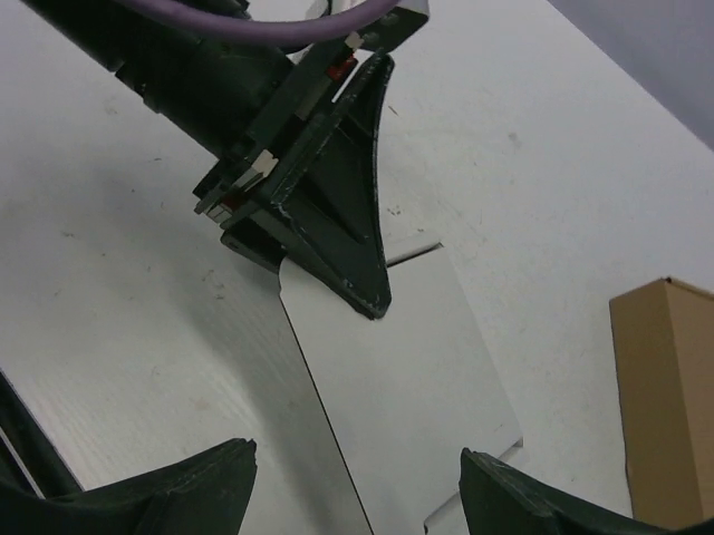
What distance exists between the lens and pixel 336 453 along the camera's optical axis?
257mm

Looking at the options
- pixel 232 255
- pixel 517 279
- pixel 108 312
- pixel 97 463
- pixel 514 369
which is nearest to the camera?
pixel 97 463

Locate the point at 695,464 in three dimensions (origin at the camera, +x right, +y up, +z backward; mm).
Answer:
(208, -121, -265)

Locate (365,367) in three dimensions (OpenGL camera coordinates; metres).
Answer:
(0.005, -0.046, -0.199)

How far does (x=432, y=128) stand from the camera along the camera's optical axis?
0.397 metres

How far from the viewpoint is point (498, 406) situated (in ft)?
0.799

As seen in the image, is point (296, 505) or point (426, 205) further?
point (426, 205)

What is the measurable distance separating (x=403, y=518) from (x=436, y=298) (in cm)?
10.6

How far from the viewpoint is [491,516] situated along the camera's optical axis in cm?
9.6

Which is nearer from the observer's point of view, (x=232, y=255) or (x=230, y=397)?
(x=230, y=397)

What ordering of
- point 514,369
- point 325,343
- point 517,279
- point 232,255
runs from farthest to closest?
point 517,279 > point 514,369 > point 232,255 > point 325,343

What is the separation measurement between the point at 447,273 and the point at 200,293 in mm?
151

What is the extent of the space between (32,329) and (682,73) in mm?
731

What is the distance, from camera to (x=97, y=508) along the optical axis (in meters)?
0.061

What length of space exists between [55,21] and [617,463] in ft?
1.331

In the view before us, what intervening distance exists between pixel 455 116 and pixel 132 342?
333 millimetres

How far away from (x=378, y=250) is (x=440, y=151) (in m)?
0.217

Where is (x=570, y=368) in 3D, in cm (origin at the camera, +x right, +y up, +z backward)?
(16.5, -7.8, -33.3)

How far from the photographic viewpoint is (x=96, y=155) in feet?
0.950

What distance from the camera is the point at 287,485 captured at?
24.2 centimetres

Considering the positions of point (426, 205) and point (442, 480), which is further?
point (426, 205)

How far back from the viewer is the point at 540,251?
0.374m

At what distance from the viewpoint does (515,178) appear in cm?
40.3
